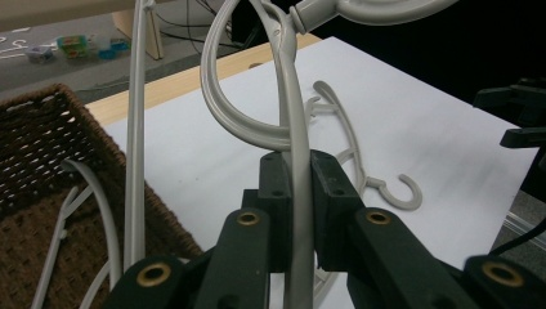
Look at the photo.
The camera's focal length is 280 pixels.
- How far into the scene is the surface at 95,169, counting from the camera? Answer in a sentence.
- I'd say 35.6cm.
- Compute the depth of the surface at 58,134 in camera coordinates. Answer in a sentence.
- Its depth is about 31.8cm.
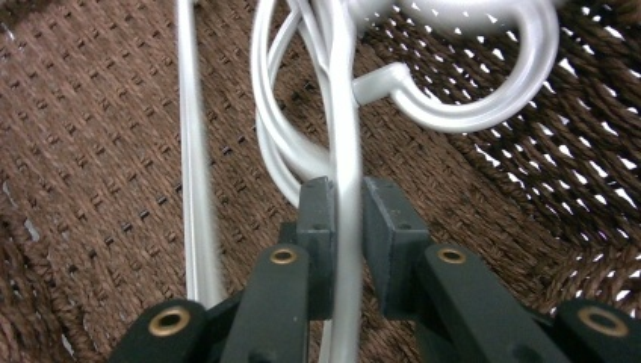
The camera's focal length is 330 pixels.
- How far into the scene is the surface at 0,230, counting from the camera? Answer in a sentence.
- I'd say 18.8cm.
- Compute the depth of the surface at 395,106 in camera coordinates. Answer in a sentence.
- Its depth is about 21.0cm.
